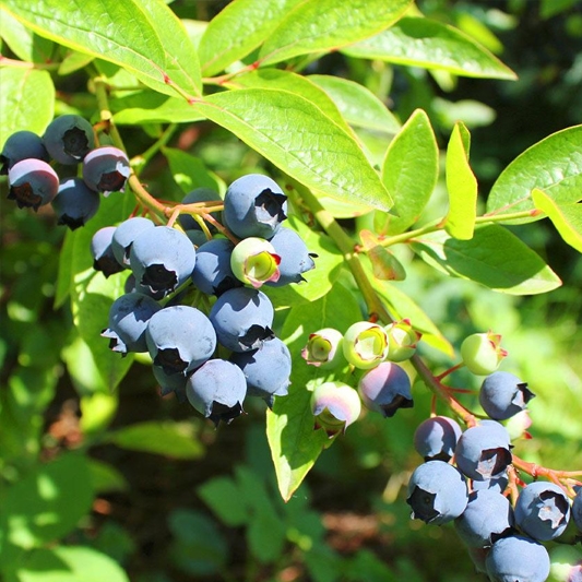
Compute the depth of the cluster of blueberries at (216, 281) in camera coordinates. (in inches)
9.6

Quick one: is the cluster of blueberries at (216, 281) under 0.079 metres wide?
yes

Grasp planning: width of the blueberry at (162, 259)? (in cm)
1.4

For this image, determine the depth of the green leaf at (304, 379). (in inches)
11.1

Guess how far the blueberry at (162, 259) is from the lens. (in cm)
23.7

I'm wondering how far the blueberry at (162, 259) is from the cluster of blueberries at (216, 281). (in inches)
0.6

